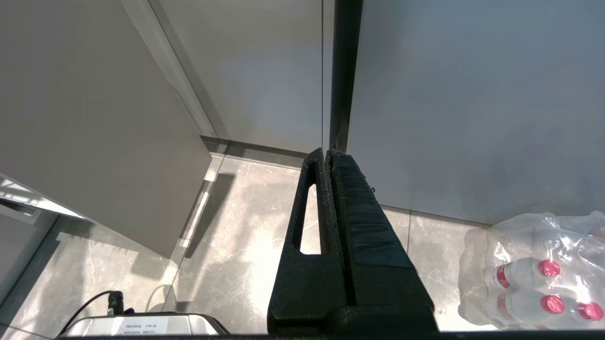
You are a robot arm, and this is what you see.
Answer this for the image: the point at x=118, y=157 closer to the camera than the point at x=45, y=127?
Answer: No.
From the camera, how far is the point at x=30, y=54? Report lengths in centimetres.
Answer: 35.1
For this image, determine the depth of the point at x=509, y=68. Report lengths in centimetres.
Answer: 37.8
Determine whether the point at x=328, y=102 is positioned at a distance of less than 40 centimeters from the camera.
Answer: No.
